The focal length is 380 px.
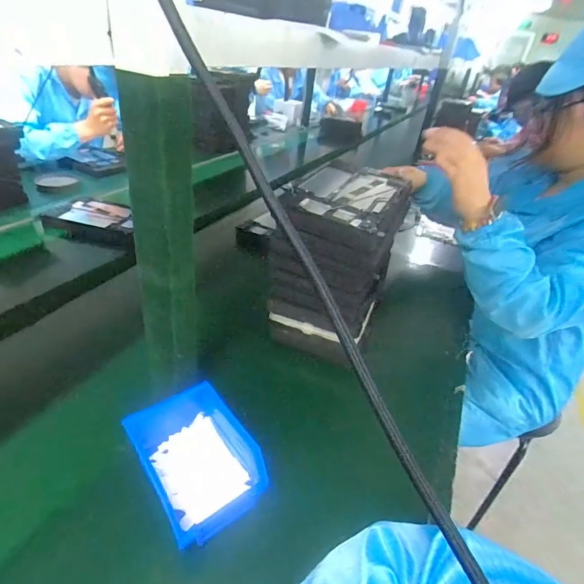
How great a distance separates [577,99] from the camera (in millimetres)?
676

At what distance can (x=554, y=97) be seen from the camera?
28.31 inches

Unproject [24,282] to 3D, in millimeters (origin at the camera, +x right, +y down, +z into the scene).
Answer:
(-710, -25, 1022)

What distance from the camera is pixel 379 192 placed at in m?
0.611

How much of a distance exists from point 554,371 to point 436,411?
0.379 metres

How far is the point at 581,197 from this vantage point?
0.735m

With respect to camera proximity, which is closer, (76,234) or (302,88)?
(76,234)

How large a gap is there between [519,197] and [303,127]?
165.7 centimetres

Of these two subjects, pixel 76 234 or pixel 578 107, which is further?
pixel 76 234

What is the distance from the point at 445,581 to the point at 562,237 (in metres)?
0.660

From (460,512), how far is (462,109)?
1.877 metres

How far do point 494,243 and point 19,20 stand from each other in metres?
1.380

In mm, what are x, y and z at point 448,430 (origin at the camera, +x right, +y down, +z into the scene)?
(223, 196, 547)

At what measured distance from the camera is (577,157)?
755 millimetres

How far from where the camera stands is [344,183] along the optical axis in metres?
0.633

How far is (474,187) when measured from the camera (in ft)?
1.728

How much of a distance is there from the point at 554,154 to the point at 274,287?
0.652m

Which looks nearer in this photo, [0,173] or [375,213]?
[375,213]

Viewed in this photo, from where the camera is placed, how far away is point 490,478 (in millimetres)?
1297

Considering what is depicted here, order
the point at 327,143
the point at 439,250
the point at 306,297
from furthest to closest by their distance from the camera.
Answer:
the point at 327,143
the point at 439,250
the point at 306,297

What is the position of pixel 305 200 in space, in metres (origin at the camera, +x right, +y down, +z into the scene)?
(0.019, -0.130, 0.548)

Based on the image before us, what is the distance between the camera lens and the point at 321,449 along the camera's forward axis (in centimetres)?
63.3

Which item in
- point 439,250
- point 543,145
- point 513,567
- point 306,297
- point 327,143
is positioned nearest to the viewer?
point 513,567
